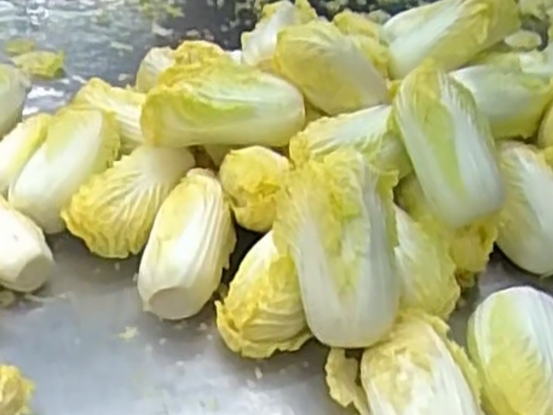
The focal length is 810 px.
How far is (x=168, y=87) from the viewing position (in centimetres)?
71.5

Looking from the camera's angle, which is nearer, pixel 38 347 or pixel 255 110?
pixel 38 347

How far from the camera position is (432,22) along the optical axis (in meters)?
0.842

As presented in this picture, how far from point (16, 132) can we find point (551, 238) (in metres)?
0.510

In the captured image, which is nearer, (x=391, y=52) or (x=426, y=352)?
(x=426, y=352)

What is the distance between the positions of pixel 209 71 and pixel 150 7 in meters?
0.403

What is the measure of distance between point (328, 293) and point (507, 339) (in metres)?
0.137

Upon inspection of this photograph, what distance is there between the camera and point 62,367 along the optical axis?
2.050 ft

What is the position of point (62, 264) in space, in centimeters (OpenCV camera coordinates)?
(-18.8, 5.0, 70.9)

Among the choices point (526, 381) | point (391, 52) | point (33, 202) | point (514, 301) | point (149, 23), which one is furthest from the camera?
point (149, 23)

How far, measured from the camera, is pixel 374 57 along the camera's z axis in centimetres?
80.4

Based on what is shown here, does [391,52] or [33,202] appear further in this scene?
[391,52]

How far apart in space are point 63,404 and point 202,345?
0.118m

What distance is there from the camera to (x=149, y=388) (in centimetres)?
60.8

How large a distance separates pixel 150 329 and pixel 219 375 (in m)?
0.073

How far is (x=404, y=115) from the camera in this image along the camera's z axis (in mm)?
678

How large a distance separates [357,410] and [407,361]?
0.181 ft

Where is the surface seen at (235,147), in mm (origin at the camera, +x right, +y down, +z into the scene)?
(-38, -56, 748)

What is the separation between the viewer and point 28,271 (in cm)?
67.0

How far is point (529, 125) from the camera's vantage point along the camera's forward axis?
0.770 m

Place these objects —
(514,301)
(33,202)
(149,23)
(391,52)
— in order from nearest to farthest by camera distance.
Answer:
(514,301) → (33,202) → (391,52) → (149,23)

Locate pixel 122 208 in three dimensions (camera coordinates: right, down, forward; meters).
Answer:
(-0.130, 0.001, 0.685)

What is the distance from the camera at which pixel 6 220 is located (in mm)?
678
